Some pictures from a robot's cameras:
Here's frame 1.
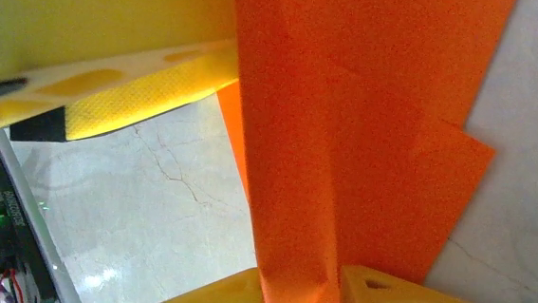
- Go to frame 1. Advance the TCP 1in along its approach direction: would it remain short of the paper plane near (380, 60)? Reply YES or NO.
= NO
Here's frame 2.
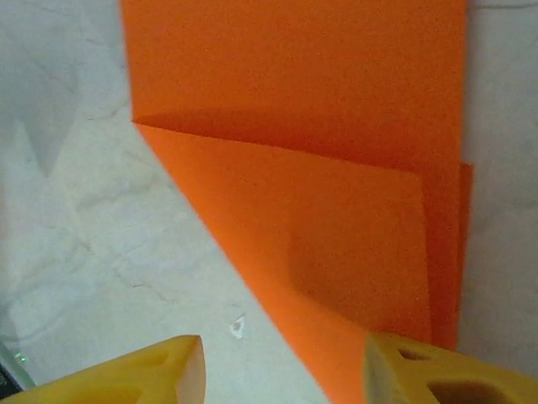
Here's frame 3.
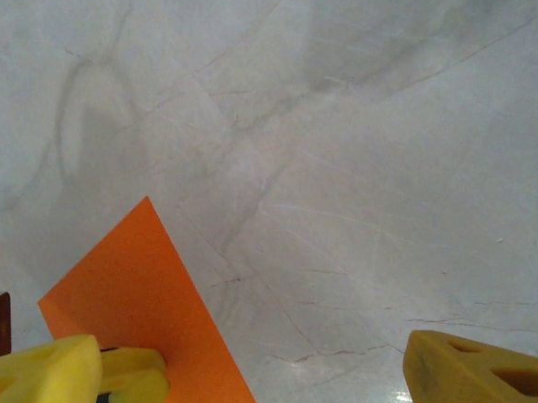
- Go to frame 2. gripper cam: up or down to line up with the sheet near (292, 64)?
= up
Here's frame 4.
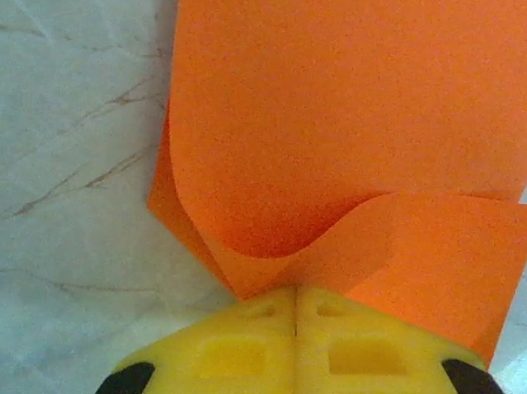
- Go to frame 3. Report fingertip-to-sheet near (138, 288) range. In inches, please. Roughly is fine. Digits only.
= 7
